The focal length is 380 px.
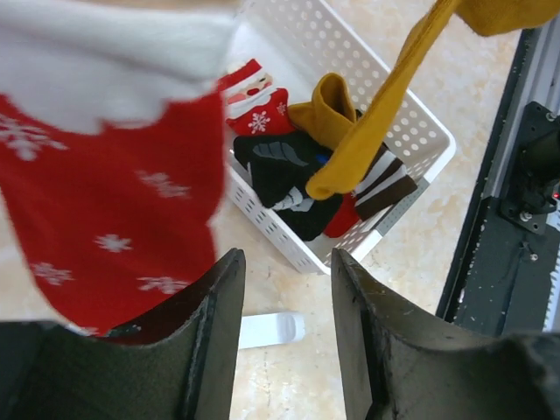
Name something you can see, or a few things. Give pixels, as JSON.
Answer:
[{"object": "red snowflake sock", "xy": [102, 201]}]

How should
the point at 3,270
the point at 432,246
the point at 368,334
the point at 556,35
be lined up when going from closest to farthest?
1. the point at 368,334
2. the point at 3,270
3. the point at 432,246
4. the point at 556,35

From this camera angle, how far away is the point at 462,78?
532 mm

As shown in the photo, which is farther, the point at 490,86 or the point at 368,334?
the point at 490,86

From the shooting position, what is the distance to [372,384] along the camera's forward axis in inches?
2.89

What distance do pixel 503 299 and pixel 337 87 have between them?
12.64 inches

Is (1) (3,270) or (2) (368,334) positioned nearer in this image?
(2) (368,334)

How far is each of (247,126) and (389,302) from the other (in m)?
0.332

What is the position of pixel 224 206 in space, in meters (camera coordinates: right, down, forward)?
(-0.059, -0.004, 0.401)

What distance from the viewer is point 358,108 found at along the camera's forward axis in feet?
1.489

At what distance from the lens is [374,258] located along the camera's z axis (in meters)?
0.426

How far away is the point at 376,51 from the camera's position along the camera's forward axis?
1.663 ft

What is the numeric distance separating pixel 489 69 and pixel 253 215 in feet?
1.433

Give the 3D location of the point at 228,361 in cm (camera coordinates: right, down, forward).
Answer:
(-1.4, 4.3, 10.7)

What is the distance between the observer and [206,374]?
0.076 metres

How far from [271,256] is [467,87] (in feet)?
1.239

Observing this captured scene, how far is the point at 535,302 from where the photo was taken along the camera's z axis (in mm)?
455

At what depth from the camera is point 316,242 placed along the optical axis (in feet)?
1.332
